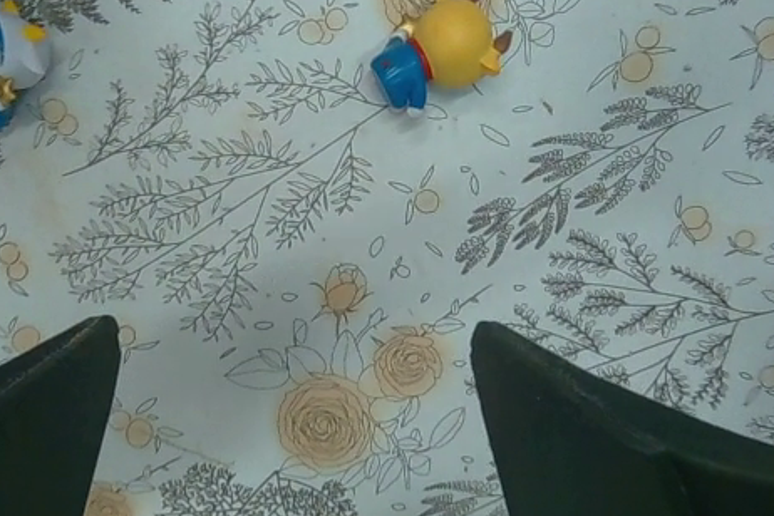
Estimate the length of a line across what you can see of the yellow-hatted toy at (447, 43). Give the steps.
Physical size ≈ 4.1 cm
Opposite edges: (377, 79), (489, 23)
Size in the image = √((489 − 377)² + (79 − 23)²) = 125 px
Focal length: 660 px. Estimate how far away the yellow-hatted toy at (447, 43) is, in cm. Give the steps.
Depth = focal length × physical size / size in the image = 660 × 4.1 / 125 = 21.6 cm
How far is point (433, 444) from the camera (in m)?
0.264
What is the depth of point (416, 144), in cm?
24.8
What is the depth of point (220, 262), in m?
0.261
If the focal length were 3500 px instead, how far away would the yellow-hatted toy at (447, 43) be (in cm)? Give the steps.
Depth = focal length × physical size / size in the image = 3500 × 4.1 / 125 = 114.8 cm
